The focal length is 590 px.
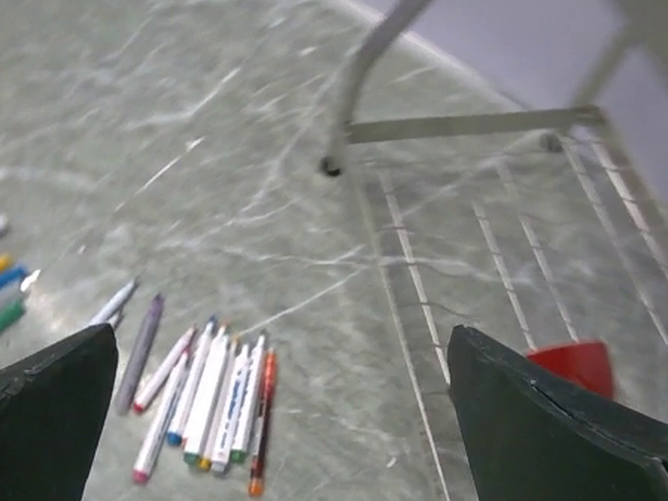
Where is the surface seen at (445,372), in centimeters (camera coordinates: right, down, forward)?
(9.6, 10.6, 51.6)

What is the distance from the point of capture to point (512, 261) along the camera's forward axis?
58.9 cm

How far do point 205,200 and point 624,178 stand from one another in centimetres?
41.3

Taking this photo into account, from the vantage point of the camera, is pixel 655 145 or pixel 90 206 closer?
pixel 90 206

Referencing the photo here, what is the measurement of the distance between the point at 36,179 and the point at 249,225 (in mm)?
212

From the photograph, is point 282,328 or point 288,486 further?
point 282,328

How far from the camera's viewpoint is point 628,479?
69 millimetres

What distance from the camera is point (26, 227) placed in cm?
52.4

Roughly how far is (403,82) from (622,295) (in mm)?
333

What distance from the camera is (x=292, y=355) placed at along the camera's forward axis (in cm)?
50.2

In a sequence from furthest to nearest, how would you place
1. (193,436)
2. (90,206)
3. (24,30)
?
(24,30), (90,206), (193,436)

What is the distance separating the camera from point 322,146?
2.058ft

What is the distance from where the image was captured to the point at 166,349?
0.487m

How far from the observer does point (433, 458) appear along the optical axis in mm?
476

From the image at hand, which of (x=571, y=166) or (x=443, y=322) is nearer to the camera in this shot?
(x=443, y=322)

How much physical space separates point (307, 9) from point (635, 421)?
2.404 ft

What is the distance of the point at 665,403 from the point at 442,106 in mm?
380

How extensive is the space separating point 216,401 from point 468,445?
35.3 centimetres

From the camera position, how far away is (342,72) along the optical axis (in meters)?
0.692

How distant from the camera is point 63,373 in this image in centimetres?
11.6

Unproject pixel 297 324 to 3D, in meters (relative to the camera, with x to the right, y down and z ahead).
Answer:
(-0.033, 0.066, 0.518)

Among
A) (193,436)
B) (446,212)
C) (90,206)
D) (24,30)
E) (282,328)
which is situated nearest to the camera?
(193,436)

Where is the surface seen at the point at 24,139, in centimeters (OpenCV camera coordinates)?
(-31.2, -11.2, 57.4)
